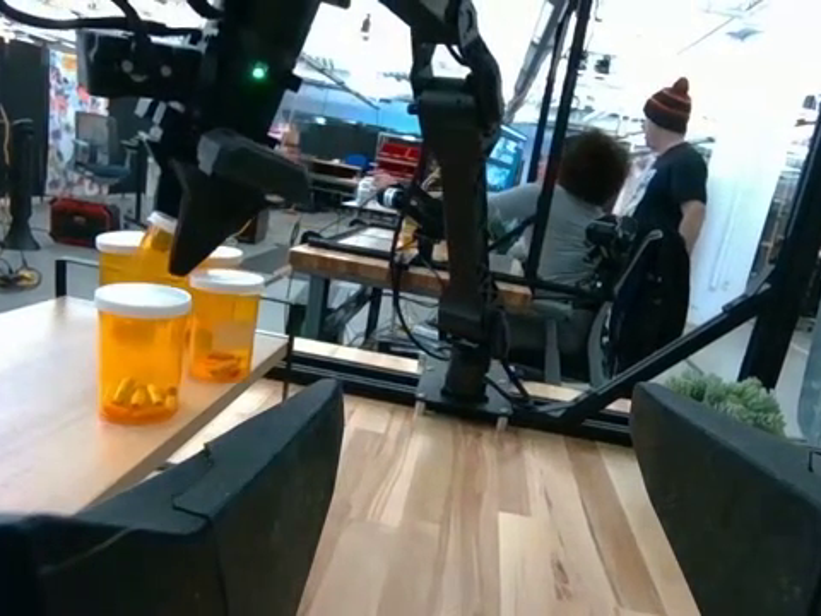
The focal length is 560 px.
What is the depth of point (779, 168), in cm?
390.9
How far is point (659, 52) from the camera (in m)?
4.347
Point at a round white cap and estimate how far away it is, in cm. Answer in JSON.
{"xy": [218, 281], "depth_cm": 33.4}
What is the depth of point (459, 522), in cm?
49.0
